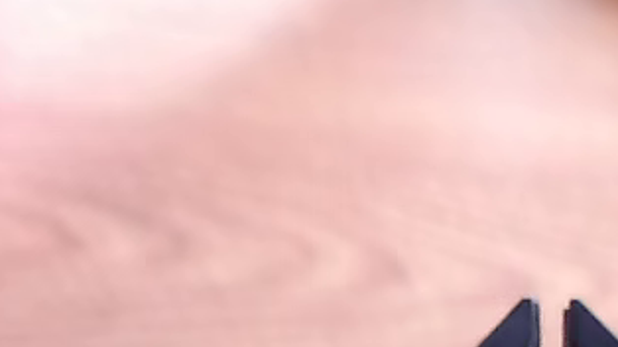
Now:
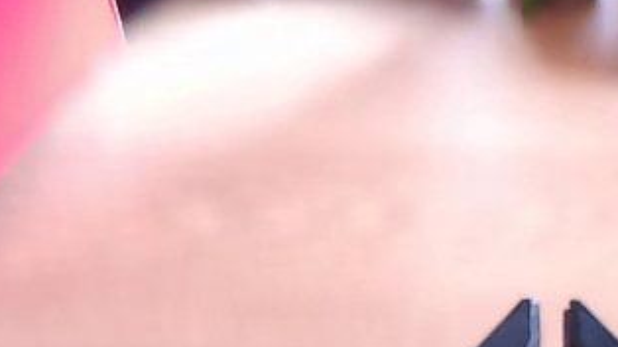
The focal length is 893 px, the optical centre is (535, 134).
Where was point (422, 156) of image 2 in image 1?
[423, 155]
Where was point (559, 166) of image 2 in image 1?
[608, 191]
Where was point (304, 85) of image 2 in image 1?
[273, 3]
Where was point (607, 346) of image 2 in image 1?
on the gripper
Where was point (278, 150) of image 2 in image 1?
[230, 129]
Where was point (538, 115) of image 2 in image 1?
[585, 87]
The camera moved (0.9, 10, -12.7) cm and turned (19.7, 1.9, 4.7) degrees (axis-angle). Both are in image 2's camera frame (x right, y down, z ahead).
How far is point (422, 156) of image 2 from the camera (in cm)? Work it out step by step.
In image 1: (423, 155)
Lens distortion: small
Corrected for the turn = (423, 155) rotated by (-19.7, -1.9, -4.7) degrees = (399, 490)
Parallax in y = 490 - 156 = 334 px
Pixels from centre = 490 - 134 = 356 px
Depth = (focal length · move down - pixels from centre · move ahead) / parallax = (893 · 10 - 356 · (-12.7)) / 334 = (8930 - (-4521.2)) / 334 = 13451.2 / 334 = 40.3 cm
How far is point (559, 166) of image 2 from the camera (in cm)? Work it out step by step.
In image 1: (608, 191)
Lens distortion: small
Corrected for the turn = (608, 191) rotated by (-19.7, -1.9, -4.7) degrees = (601, 513)
Parallax in y = 513 - 166 = 347 px
Pixels from centre = 513 - 134 = 379 px
Depth = (focal length · move down - pixels from centre · move ahead) / parallax = (893 · 10 - 379 · (-12.7)) / 347 = (8930 - (-4813.3)) / 347 = 13743.3 / 347 = 39.6 cm
